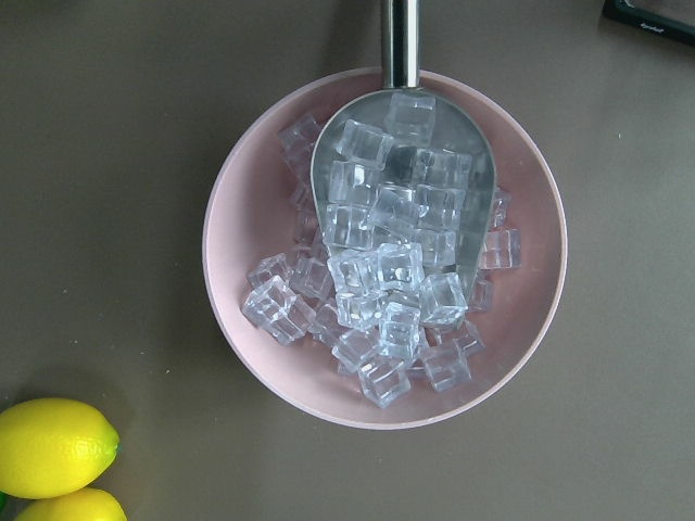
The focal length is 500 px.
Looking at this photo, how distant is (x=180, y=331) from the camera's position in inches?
15.14

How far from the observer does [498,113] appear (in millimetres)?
266

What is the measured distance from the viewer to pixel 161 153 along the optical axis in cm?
36.9

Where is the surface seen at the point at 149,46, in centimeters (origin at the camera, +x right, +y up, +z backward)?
(-14.3, 15.3, -36.0)

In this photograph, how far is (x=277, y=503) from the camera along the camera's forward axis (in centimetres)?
39.9

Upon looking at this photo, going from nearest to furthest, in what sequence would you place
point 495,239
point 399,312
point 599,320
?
point 399,312 < point 495,239 < point 599,320

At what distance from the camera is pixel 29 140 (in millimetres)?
369

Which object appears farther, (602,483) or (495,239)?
(602,483)

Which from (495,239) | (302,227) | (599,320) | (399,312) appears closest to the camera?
(399,312)

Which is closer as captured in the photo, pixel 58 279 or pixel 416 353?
pixel 416 353

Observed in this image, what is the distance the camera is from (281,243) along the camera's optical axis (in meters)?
0.35

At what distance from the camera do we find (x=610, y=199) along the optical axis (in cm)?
36.5

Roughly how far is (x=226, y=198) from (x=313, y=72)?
0.435ft

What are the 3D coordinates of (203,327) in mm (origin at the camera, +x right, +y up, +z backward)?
(-111, -52, -384)

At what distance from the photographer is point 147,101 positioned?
36.4cm

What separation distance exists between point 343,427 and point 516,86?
0.932ft

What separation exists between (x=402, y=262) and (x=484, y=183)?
6.2cm

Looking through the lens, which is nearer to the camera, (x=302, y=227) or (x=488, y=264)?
(x=488, y=264)

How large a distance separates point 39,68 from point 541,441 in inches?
18.37

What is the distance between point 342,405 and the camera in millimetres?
302

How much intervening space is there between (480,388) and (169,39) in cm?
31.6

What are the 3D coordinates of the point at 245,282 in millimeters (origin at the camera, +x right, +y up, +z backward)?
(-66, -15, -322)

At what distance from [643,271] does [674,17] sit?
179mm
